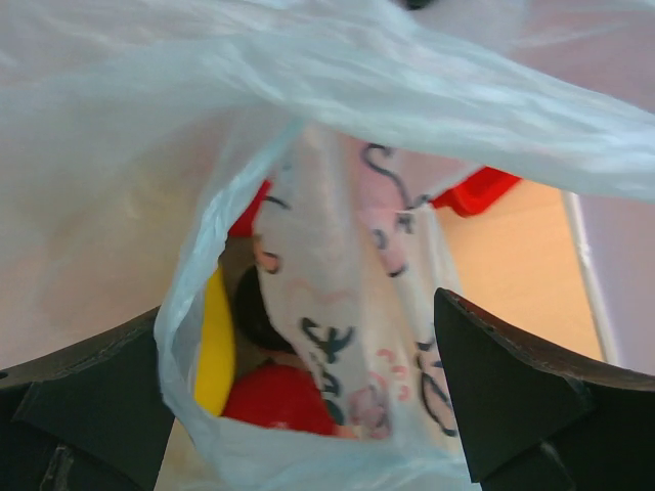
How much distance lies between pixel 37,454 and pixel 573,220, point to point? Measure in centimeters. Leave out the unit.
58.4
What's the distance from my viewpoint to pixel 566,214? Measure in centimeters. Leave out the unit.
51.0
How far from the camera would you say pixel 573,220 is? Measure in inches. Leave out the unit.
20.4
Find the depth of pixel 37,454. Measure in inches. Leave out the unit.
2.7
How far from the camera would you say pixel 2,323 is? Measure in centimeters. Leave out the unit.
23.1
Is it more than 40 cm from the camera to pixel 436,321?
No.
